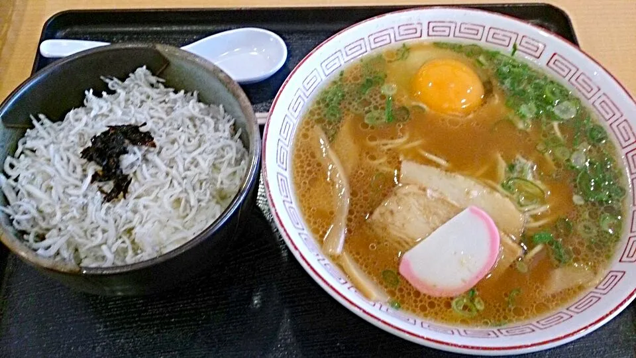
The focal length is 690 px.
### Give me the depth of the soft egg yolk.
398 millimetres

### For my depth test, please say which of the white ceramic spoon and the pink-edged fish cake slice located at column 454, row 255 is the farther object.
the white ceramic spoon

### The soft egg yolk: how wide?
42 millimetres

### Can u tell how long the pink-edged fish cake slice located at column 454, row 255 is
50 millimetres

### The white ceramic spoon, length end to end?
156 millimetres

